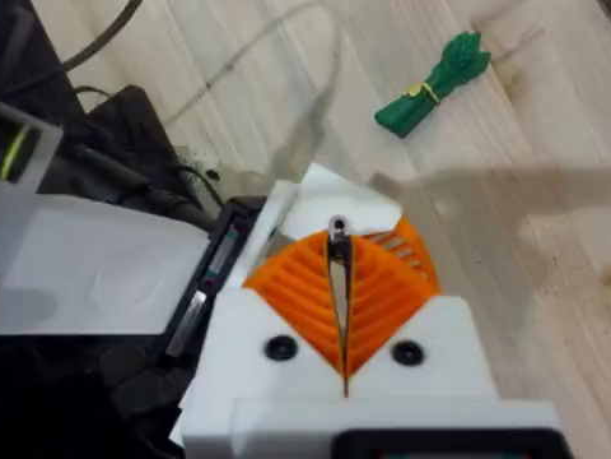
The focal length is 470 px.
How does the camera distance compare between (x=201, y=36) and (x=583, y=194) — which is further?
(x=201, y=36)

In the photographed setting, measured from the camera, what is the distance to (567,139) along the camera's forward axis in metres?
0.354

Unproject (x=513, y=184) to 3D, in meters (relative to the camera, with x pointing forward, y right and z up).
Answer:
(0.370, 0.170, 0.037)

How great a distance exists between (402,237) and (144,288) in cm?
12.4

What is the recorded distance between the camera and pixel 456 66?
1.155ft

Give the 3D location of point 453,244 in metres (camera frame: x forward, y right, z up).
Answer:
(0.389, 0.126, -0.012)

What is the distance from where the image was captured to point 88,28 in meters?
0.471

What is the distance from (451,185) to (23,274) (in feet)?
1.020

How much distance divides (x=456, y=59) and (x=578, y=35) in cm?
9.7

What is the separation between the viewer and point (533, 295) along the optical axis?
0.374 meters

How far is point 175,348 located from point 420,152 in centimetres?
25.3

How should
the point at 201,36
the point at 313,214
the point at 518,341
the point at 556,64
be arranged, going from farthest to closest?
1. the point at 201,36
2. the point at 518,341
3. the point at 556,64
4. the point at 313,214

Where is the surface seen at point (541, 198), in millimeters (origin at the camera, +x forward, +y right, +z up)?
(365, 191, 25)

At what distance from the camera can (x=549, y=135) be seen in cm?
35.8

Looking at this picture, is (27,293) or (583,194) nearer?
(27,293)

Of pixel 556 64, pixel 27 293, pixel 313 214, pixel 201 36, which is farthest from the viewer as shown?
pixel 201 36

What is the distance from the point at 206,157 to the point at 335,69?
146mm

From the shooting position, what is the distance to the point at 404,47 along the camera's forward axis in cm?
38.3

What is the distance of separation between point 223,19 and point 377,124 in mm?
173

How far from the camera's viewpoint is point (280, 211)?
22.3cm

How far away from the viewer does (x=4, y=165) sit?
14.5 cm

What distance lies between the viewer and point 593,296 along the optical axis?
0.361 meters
